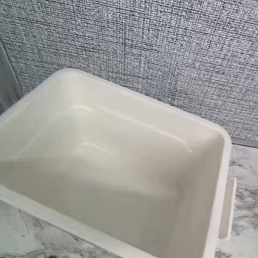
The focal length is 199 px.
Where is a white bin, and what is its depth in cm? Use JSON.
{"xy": [85, 236], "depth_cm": 21.4}
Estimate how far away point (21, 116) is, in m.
0.30
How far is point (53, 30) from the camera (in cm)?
42.0
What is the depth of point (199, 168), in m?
0.39
